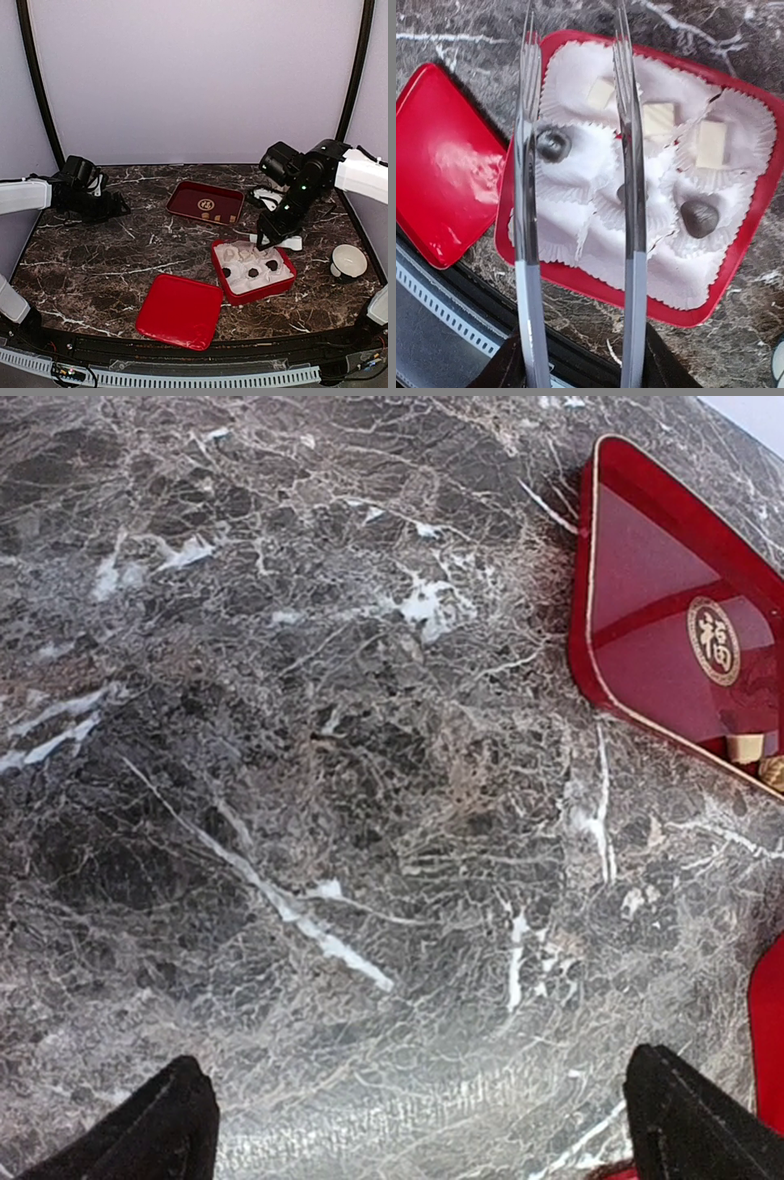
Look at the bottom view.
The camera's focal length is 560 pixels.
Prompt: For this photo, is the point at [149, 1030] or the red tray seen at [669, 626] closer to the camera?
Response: The point at [149, 1030].

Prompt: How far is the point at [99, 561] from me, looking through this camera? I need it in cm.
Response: 15.9 cm.

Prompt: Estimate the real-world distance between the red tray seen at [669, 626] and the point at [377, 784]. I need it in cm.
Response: 19.1 cm.

